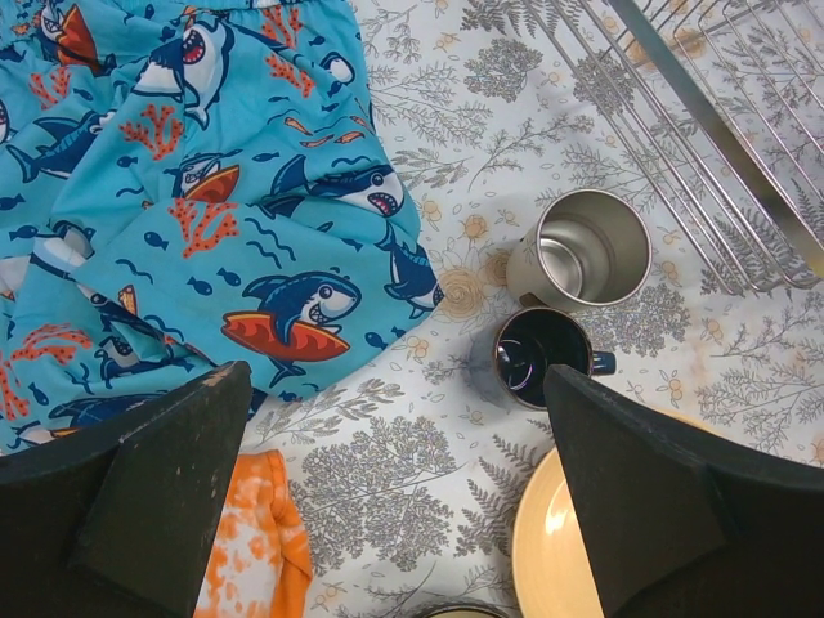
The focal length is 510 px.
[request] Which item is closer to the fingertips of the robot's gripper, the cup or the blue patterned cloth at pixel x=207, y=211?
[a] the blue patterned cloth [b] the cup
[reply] a
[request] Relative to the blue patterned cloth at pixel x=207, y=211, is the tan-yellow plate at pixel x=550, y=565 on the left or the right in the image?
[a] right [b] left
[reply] a
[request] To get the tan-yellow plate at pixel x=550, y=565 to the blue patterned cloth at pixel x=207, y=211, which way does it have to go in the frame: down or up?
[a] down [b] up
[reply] b
